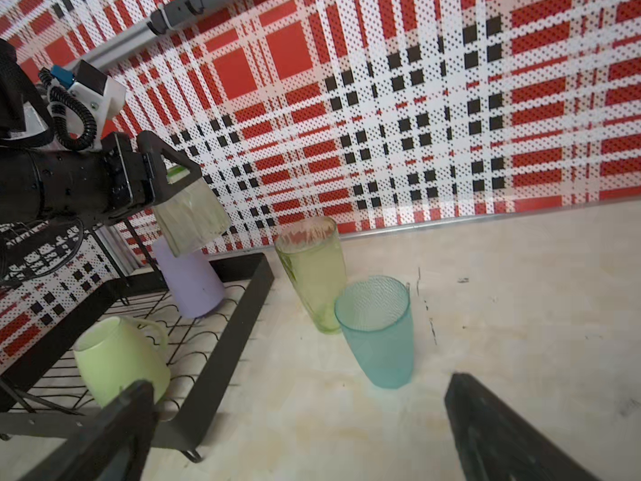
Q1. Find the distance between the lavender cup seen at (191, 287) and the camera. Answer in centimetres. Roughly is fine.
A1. The lavender cup seen at (191, 287) sits about 50 centimetres away.

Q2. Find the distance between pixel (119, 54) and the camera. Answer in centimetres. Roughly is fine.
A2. Pixel (119, 54) sits about 54 centimetres away.

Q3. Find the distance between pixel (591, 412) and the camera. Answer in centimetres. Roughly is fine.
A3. Pixel (591, 412) sits about 29 centimetres away.

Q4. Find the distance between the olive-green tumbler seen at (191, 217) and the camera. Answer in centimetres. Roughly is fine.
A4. The olive-green tumbler seen at (191, 217) sits about 36 centimetres away.

